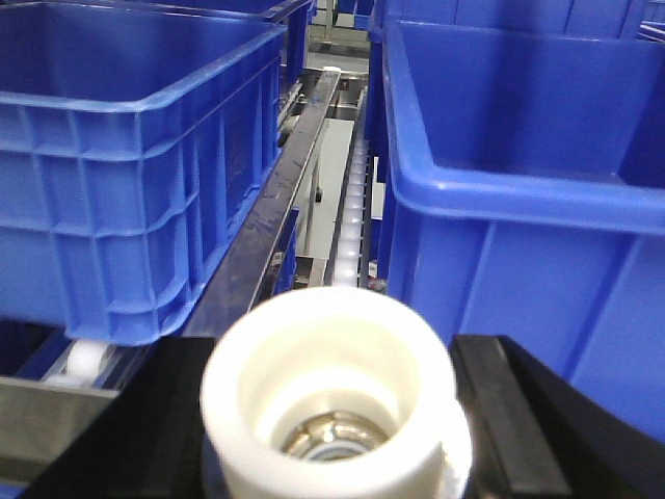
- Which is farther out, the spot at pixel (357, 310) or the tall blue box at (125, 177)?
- the tall blue box at (125, 177)
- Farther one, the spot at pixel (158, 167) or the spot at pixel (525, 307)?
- the spot at pixel (158, 167)
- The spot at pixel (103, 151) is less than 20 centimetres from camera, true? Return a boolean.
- false
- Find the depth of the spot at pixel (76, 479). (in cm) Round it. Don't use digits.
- seven centimetres
